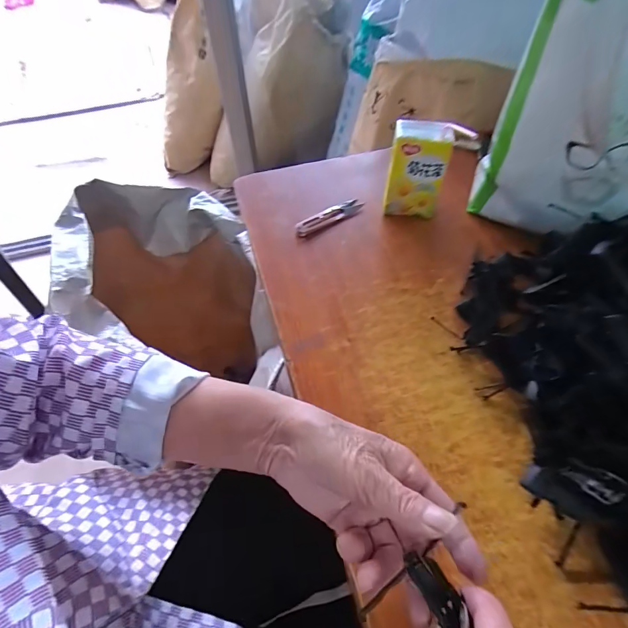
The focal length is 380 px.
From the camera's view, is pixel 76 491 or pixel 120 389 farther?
pixel 76 491

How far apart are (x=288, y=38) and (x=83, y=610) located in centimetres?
122.0

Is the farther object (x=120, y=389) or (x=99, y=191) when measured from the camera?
(x=99, y=191)

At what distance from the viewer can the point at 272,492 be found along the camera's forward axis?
0.48 metres

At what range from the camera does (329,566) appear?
0.46 metres

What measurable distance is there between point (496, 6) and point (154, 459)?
91.1 centimetres

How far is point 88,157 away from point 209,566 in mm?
1701

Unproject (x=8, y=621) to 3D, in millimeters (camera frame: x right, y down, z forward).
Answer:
(-167, 169, 207)

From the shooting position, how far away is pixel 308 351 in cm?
38.9

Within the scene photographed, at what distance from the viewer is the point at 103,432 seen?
10.51 inches

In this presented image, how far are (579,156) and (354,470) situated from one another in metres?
0.36

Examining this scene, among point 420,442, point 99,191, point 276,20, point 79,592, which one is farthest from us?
point 276,20

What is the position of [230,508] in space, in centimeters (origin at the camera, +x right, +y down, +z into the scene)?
(-10.3, 24.0, 46.7)

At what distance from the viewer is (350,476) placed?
0.23 meters

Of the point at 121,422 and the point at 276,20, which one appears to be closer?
the point at 121,422

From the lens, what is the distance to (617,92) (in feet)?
0.99

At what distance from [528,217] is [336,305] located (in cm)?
24.3

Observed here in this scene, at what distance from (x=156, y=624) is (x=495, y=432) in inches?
12.96

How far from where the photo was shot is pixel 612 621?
266 millimetres

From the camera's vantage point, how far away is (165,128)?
144.0 centimetres

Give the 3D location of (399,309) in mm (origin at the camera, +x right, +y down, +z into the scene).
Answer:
(95, -5, 423)

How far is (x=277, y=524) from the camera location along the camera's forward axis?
0.47 meters

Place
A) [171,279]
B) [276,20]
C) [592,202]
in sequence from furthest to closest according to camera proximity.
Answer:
[276,20], [171,279], [592,202]
